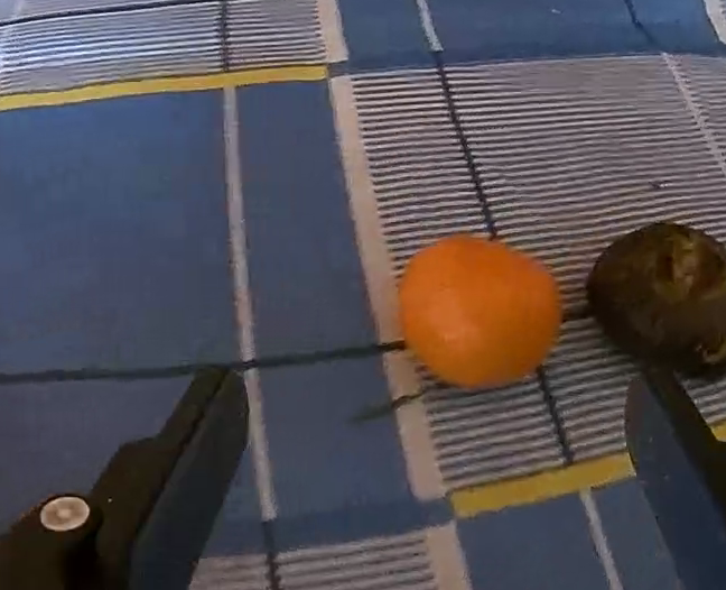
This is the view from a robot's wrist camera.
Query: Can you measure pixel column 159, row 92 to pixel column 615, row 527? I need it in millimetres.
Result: about 199 millimetres
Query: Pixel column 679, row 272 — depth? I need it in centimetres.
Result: about 16.7 centimetres
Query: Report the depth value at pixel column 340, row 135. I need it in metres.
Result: about 0.223 metres
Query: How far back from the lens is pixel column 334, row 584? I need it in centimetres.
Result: about 15.3 centimetres
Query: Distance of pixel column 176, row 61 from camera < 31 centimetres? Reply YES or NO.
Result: YES
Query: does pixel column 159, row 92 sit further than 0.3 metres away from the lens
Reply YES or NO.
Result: NO
